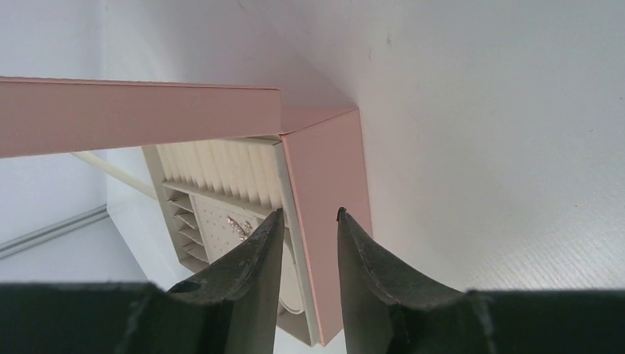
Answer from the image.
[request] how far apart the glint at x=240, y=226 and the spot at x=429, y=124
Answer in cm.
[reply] 17.6 centimeters.
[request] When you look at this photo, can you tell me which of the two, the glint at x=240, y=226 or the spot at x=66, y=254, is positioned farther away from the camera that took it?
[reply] The spot at x=66, y=254.
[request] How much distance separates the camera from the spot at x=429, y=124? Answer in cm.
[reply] 22.7 centimeters.
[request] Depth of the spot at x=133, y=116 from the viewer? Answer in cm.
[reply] 15.0 centimeters.
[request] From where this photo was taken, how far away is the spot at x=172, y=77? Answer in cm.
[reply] 44.4 centimeters.
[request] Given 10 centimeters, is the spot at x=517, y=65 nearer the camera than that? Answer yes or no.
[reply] No.
